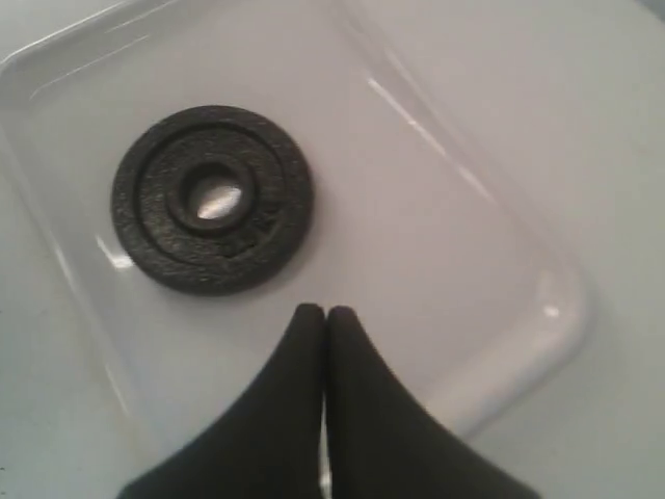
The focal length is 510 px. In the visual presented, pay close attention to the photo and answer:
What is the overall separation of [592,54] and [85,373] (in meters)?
0.302

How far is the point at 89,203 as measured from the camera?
254mm

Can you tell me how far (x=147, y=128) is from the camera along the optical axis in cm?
27.1

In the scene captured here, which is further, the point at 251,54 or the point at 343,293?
the point at 251,54

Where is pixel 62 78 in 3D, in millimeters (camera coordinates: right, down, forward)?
(-145, -81, 280)

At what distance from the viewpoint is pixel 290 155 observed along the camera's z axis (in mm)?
251

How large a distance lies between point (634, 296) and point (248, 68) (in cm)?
22.4

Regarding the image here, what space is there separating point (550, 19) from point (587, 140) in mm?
81

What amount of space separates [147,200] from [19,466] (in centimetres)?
12.3

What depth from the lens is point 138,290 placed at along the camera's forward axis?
238 millimetres

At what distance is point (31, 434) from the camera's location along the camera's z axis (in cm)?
21.7

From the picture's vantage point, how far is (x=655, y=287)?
0.764 ft

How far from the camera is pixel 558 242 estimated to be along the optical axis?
0.793ft

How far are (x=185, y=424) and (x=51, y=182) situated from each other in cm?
13.7

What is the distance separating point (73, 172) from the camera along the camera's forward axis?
0.853 ft

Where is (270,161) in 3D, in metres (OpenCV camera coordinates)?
(-0.030, -0.032, 0.252)

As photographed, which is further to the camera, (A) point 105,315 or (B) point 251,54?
(B) point 251,54

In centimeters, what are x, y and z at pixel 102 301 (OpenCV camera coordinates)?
(-10.5, 3.4, 23.6)

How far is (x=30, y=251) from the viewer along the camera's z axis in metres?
0.245

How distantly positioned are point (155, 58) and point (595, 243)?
0.249 m

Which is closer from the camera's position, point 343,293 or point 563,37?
point 343,293
